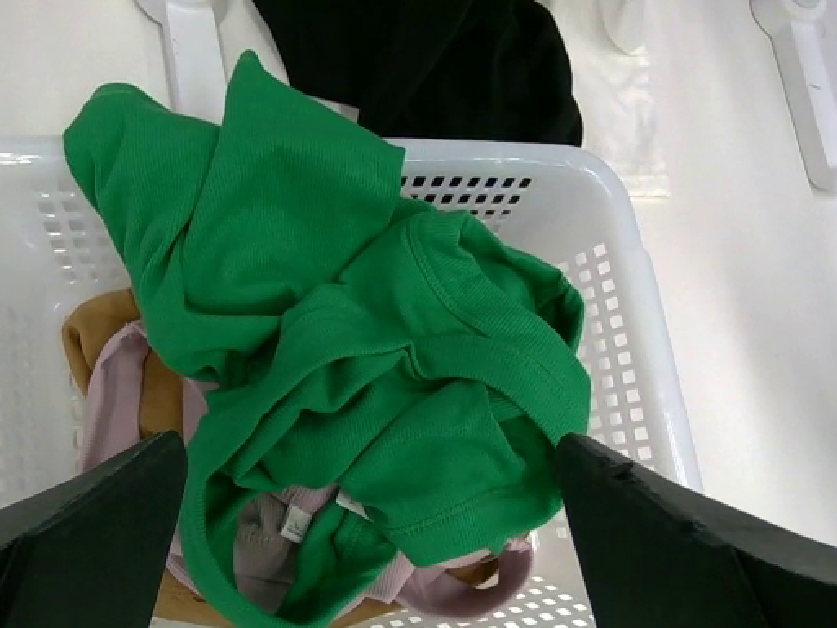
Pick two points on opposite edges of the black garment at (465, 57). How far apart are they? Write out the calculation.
True span ≈ 18.5 cm
Edges: (283, 57), (566, 57)
Span in the image = 566 - 283 = 283 px
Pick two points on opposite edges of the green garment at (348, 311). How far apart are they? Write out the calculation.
True span ≈ 21.5 cm
Edges: (281, 85), (423, 565)
Span in the image = √((423 - 281)² + (565 - 85)²) = 501 px
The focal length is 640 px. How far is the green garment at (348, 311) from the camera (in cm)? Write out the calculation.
Distance = focal length · true span / span in the image = 640 · 21.5 / 501 = 27.5 cm
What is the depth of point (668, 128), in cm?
51.0
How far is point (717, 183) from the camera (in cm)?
51.4
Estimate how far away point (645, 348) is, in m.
0.328
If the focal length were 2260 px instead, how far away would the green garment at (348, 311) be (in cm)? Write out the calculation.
Distance = focal length · true span / span in the image = 2260 · 21.5 / 501 = 97.0 cm
